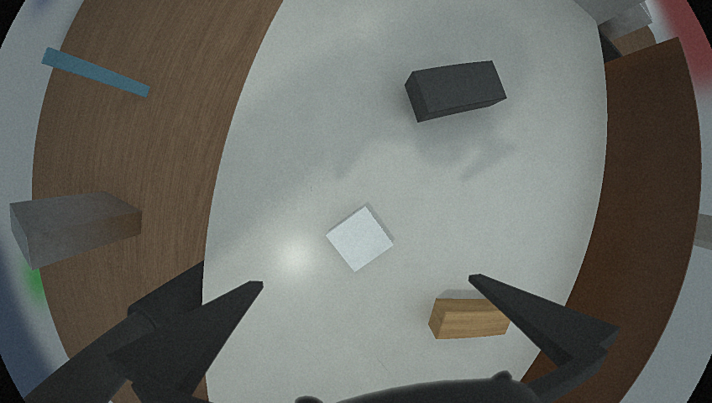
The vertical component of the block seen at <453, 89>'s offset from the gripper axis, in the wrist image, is 14 centimeters up.
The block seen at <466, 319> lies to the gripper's right.
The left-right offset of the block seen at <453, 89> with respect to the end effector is 9 centimeters to the right.
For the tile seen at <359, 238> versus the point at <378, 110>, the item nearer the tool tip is the tile seen at <359, 238>.
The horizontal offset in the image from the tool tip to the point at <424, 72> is 6 centimeters to the right.
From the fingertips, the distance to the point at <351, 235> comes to 12 centimeters.
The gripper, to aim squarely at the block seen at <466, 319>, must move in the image down.
